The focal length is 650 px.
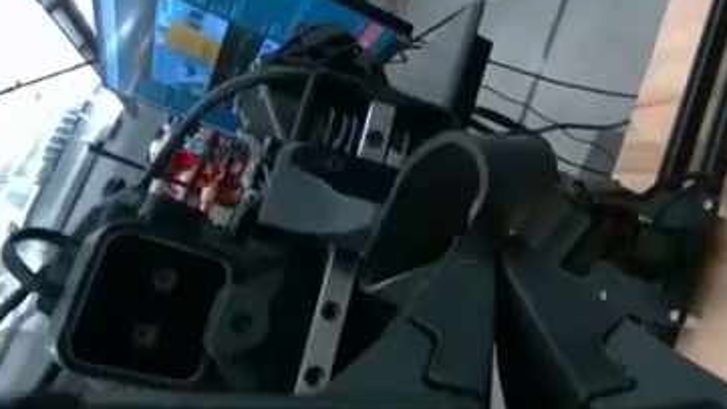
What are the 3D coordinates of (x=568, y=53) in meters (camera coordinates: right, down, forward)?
(0.944, -0.692, 2.883)

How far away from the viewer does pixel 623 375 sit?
61mm

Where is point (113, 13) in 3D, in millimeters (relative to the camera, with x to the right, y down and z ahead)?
(-383, -297, 1031)

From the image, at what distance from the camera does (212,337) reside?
0.730ft

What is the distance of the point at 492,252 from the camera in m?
0.096

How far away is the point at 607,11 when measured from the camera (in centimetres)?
268.8

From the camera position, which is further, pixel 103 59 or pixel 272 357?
pixel 103 59

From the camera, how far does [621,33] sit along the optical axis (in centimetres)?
251.6

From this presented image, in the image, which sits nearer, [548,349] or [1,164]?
[548,349]

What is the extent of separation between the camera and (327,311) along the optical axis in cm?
21.6

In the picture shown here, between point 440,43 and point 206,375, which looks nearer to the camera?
point 206,375

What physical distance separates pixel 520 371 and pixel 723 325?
0.553m

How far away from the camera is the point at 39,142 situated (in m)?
4.548

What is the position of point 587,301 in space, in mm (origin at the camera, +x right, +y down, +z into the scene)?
(27, 12, 77)

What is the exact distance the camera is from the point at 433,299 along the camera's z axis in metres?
0.081

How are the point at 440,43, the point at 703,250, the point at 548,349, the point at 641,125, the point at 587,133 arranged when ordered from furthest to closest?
the point at 587,133 → the point at 440,43 → the point at 641,125 → the point at 703,250 → the point at 548,349

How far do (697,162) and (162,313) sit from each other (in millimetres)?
572

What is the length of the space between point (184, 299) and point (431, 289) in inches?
6.36

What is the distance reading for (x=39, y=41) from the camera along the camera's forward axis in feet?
14.172

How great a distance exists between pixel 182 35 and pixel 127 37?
0.392 feet

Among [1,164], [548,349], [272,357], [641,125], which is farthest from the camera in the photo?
[1,164]

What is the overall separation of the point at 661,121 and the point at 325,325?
0.620 m

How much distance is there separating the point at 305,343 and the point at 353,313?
0.018m
